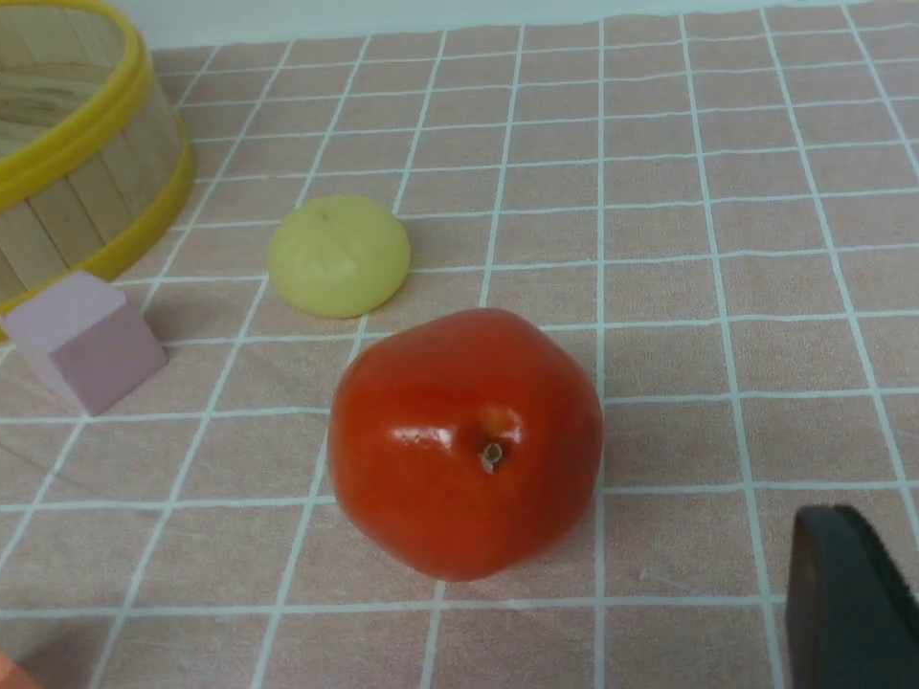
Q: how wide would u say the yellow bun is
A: 55 mm
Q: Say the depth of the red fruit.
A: 217 mm
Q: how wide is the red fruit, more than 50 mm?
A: yes
